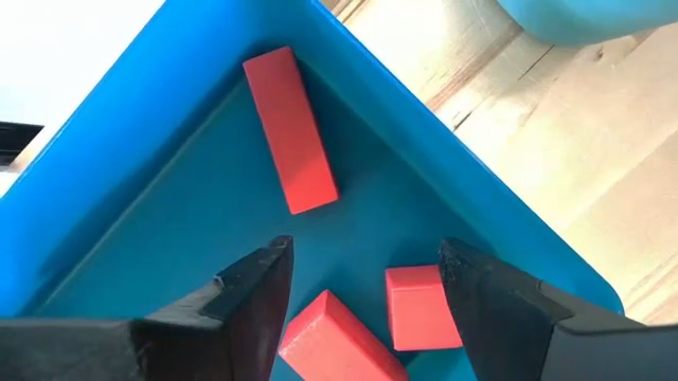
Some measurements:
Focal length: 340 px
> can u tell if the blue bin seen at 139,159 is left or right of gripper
left
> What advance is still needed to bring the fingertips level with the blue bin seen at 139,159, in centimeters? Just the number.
6.1
